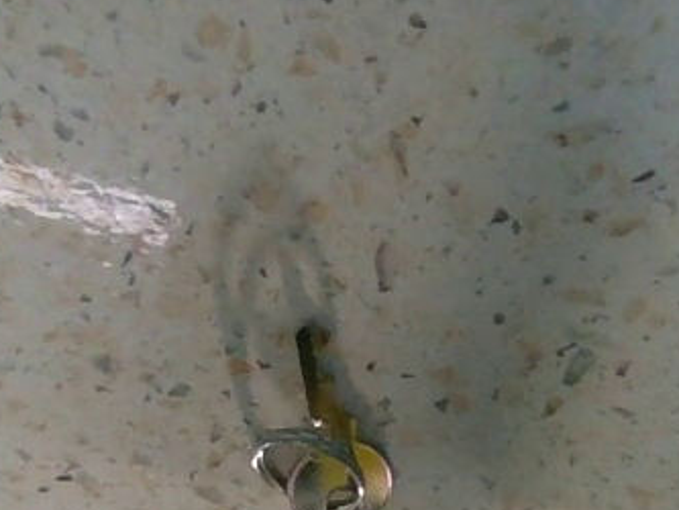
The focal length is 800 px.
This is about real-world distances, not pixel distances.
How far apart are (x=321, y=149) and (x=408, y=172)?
0.010 m

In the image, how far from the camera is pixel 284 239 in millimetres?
95

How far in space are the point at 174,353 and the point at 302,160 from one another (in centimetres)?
3.1

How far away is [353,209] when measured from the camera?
0.093 metres

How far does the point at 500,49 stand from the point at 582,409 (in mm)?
45

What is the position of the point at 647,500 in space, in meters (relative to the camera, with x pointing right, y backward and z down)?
(0.040, -0.103, 0.032)

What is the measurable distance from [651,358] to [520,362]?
0.050 ft

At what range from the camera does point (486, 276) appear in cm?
9.4

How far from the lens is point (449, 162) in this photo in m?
0.090

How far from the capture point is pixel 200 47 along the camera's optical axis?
88 millimetres

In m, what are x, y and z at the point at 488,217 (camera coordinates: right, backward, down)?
(0.017, -0.092, -0.004)

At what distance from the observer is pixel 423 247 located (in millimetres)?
94

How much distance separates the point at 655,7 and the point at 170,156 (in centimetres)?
5.4

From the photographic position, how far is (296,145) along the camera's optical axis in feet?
0.299

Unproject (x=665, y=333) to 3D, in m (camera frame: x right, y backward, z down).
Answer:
(0.038, -0.095, 0.009)

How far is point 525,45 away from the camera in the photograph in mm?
85

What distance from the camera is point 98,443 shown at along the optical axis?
110 mm

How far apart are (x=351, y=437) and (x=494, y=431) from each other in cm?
1.8
